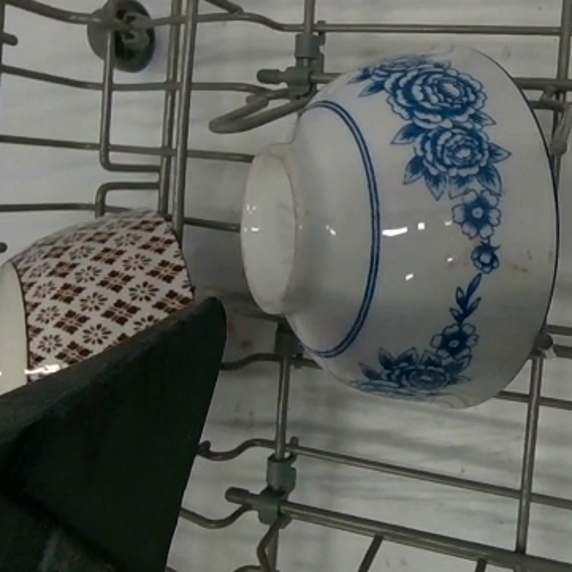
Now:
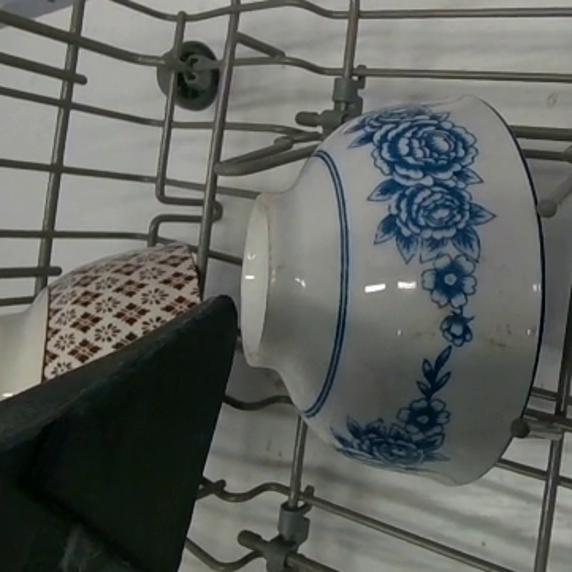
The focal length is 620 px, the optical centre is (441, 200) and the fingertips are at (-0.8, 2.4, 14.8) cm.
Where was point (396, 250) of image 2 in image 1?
[426, 189]
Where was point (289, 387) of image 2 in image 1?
[304, 332]
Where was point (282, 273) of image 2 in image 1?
[309, 218]
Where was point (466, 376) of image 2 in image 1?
[493, 300]
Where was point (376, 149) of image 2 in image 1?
[390, 96]
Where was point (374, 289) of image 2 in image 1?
[406, 225]
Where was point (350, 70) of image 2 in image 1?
[311, 26]
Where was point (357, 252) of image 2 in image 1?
[387, 193]
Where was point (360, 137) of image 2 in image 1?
[369, 85]
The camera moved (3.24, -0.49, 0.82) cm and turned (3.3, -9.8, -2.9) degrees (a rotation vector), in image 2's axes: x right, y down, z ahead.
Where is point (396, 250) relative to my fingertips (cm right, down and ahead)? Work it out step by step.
Match in image 1: (426, 189)
Lens distortion: small
Without the rotation = (426, 189) rotated by (-3.3, 9.8, 2.9) degrees = (532, 227)
Disparity in x = 532 - 396 = 136 px
Pixels from centre = 532 - 441 = 91 px
Depth = (focal length · move right - pixels from centre · move ahead) / disparity = (620 · 3.24 - 91 · 0.82) / 136 = (2008.8 - 74.62) / 136 = 1934.18 / 136 = 14.2 cm
Right of the camera = (x - centre x) · depth / focal length = (396 - 441) · 14.2 / 620 = -1.0 cm
Down from the camera = (y - centre y) · depth / focal length = (250 - 200) · 14.2 / 620 = 1.1 cm
Offset = (right, down, depth) - fingertips = (-1.0, 1.1, 14.2) - (-0.8, 2.4, 14.8) = (-0.2, -1.3, -0.6) cm
If I closed now, would that point be between the fingertips? maybe
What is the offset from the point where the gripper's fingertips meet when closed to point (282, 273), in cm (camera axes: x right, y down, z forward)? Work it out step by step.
Match in image 1: (309, 218)
Lens distortion: small
Without the rotation = (309, 218) rotated by (-3.3, 9.8, 2.9) degrees = (415, 249)
Disparity in x = 415 - 282 = 133 px
Pixels from centre = 415 - 441 = -26 px
Depth = (focal length · move right - pixels from centre · move ahead) / disparity = (620 · 3.24 - (-26) · 0.82) / 133 = (2008.8 - (-21.32)) / 133 = 2030.12 / 133 = 15.3 cm
Right of the camera = (x - centre x) · depth / focal length = (282 - 441) · 15.3 / 620 = -3.9 cm
Down from the camera = (y - centre y) · depth / focal length = (273 - 200) · 15.3 / 620 = 1.8 cm
Offset = (right, down, depth) - fingertips = (-3.9, 1.8, 15.3) - (-0.8, 2.4, 14.8) = (-3.1, -0.6, 0.5) cm
If I closed now, would that point be between the fingertips? maybe
